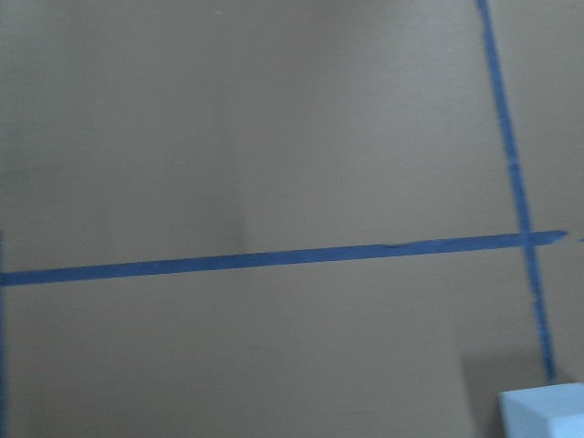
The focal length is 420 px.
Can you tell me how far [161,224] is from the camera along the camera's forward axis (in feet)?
1.09

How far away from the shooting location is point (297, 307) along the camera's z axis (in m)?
0.33

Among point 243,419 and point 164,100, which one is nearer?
point 243,419

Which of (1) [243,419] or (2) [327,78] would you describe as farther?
(2) [327,78]

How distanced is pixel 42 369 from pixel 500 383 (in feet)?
1.15

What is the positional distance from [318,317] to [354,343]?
34 millimetres

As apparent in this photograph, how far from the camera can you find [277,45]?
0.35 metres

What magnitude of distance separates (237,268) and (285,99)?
0.14 meters

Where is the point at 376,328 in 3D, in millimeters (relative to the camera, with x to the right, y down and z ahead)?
(64, 81, 324)

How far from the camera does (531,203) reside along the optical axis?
1.097 ft

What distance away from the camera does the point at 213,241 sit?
331 millimetres

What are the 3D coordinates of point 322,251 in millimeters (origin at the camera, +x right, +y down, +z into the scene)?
(23, 23, 329)

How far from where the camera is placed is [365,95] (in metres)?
0.34

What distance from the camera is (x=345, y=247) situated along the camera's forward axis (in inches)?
13.00

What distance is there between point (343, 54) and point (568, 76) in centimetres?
18.5

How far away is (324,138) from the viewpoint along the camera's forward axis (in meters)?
0.34

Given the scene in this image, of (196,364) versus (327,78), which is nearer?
(196,364)

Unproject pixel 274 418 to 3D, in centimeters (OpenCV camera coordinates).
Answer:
(-1.4, 14.7, 31.6)

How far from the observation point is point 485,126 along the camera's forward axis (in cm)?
34.1

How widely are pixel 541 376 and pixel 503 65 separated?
0.25 m

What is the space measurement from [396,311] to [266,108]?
19.0 centimetres
